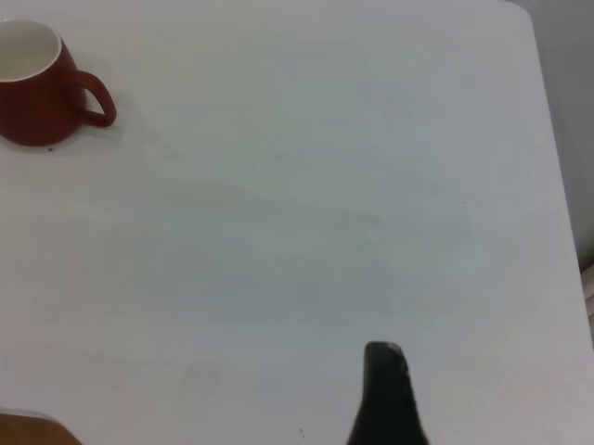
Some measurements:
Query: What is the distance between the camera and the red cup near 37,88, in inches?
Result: 18.8 inches
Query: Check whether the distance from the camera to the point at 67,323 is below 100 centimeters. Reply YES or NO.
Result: YES
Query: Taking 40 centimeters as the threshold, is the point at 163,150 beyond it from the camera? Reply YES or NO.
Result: YES
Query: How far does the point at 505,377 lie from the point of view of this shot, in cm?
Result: 48.3 centimeters
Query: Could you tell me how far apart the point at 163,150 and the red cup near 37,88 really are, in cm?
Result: 12.9 centimeters
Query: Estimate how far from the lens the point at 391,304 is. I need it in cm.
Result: 50.7 centimeters
